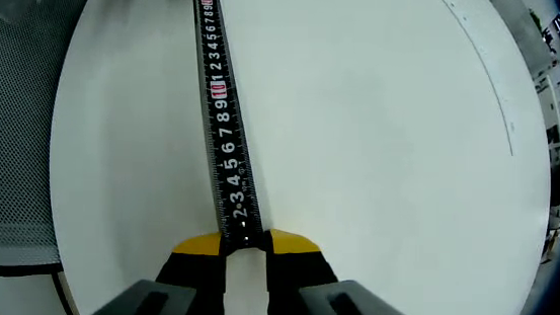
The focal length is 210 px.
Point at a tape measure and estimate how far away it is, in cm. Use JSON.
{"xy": [235, 191], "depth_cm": 11.6}
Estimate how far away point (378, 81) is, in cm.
15.4
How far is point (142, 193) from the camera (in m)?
0.136
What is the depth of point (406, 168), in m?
0.134
